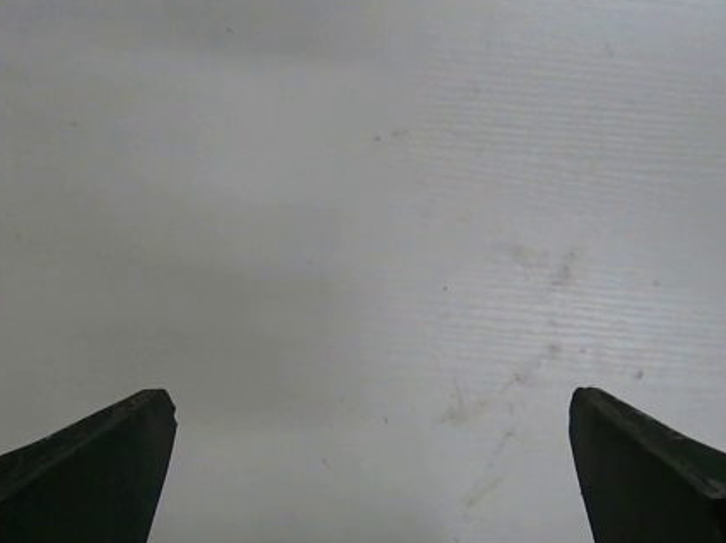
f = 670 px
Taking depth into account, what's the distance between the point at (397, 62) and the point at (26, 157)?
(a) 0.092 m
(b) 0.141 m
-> b
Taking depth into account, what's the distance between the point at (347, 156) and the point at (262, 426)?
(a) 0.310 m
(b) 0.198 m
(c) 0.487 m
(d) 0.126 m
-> d
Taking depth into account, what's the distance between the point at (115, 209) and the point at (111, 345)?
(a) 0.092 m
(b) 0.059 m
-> b
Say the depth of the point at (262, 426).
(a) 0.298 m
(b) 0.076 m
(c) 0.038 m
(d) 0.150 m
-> a
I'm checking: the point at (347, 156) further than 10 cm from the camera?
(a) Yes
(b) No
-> a
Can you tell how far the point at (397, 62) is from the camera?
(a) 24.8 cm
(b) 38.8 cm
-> a
